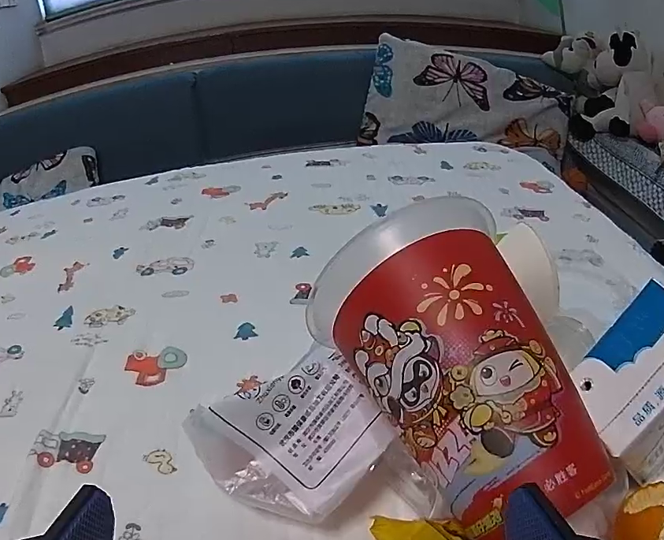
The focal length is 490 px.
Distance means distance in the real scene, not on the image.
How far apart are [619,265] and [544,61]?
1.246m

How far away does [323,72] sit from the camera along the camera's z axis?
1278 millimetres

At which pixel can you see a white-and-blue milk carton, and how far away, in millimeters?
(662,392), 145 millimeters

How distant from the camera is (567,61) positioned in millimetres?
1306

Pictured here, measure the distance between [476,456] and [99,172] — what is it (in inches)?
55.59

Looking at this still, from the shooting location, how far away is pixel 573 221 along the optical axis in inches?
18.49

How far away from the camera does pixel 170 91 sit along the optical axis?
125.4cm

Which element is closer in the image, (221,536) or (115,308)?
(221,536)

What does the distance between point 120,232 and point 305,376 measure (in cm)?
35.9

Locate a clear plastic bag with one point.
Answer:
(299,432)

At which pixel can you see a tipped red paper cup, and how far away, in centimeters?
(457, 369), 14.7 centimeters

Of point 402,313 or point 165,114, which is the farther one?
point 165,114

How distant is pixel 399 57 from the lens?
123.2 cm

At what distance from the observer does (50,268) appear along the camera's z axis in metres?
0.436

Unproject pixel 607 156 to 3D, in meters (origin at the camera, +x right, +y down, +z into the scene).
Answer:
(0.778, -0.352, 1.200)

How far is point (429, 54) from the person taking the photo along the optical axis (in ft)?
4.021

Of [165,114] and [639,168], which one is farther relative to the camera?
[165,114]

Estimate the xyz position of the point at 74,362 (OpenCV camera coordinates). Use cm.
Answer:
(-18.9, 6.2, 31.6)

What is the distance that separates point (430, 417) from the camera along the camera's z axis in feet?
0.490

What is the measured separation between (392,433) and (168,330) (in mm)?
206
